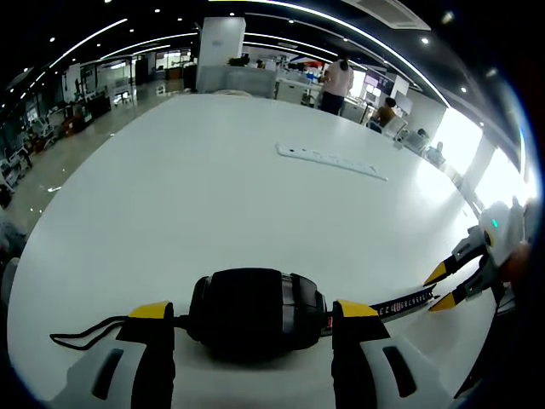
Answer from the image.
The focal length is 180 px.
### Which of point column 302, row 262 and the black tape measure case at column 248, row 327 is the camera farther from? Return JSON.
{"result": "point column 302, row 262"}

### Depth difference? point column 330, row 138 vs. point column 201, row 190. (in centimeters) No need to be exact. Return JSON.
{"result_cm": 25}

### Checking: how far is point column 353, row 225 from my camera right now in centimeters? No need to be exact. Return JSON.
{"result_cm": 24}

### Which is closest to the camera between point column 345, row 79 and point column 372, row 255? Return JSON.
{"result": "point column 372, row 255"}

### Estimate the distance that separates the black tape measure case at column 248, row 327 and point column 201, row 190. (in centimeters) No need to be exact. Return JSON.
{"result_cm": 21}

